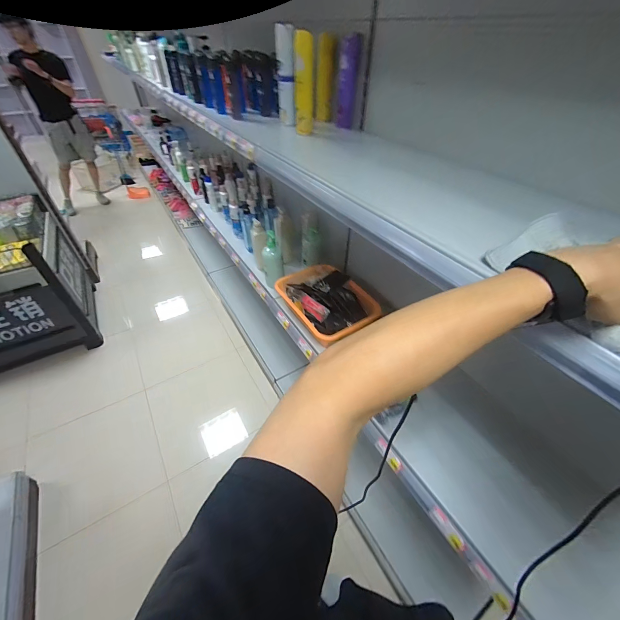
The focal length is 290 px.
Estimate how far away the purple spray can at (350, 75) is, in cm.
96.6
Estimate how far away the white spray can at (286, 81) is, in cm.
94.6
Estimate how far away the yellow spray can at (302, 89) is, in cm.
87.3
